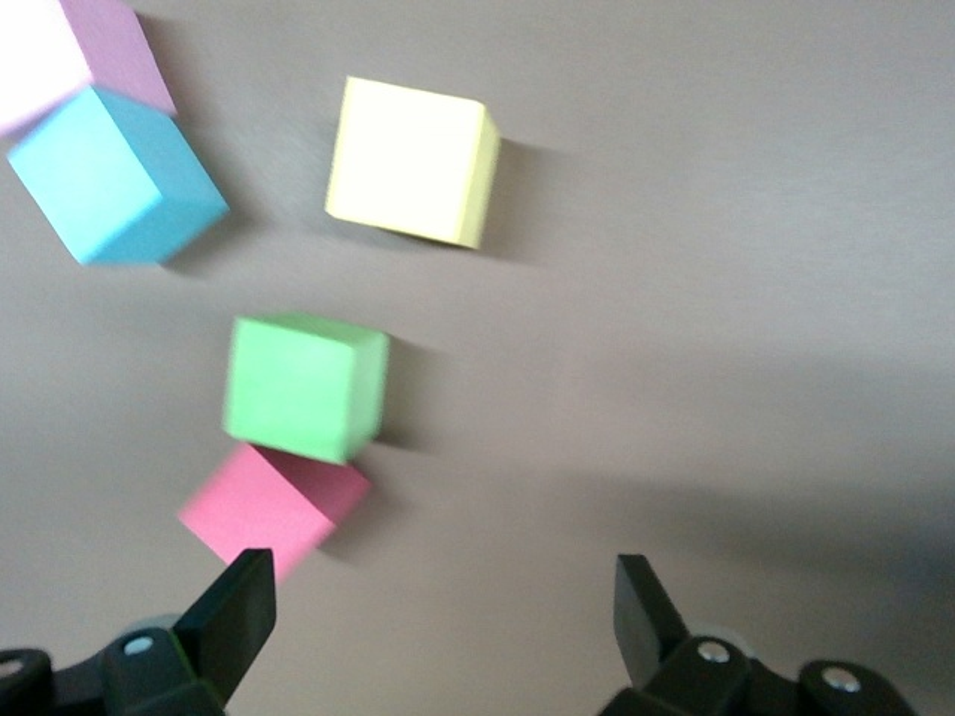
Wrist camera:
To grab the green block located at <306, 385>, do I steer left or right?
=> Left.
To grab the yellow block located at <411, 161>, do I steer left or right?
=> Left.
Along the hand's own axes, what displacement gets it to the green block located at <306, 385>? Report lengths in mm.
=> Move the gripper 74 mm left, 42 mm up and 117 mm forward.
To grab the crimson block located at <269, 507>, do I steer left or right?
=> Left.
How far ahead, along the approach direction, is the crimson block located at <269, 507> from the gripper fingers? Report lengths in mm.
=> 126 mm forward.
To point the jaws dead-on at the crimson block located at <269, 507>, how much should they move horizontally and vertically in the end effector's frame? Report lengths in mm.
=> It's 98 mm left and 22 mm down.
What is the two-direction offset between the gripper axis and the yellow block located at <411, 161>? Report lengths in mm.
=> Shift 21 mm left and 142 mm up.
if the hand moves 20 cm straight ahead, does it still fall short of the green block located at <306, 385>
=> no
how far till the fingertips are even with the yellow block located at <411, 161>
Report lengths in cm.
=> Something like 10 cm.
